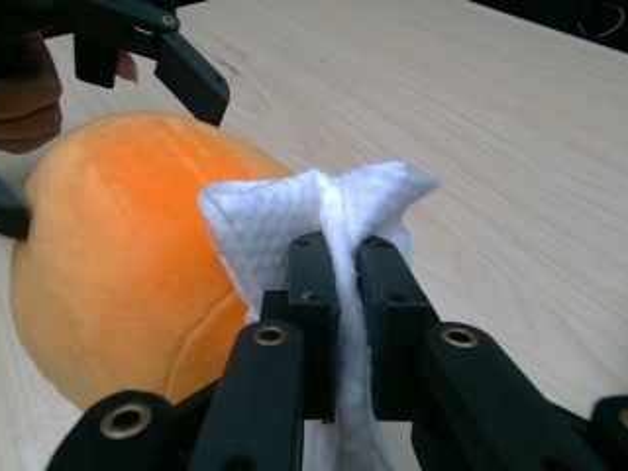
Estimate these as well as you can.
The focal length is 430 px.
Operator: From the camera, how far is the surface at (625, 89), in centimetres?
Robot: 38.9 centimetres
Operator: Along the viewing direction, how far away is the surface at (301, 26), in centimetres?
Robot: 48.1 centimetres
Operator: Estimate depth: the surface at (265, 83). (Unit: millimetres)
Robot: 386 millimetres
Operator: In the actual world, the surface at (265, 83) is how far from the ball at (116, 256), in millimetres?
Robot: 313 millimetres
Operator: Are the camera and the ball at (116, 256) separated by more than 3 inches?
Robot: Yes
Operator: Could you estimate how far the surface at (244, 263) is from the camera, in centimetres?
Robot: 10.3 centimetres
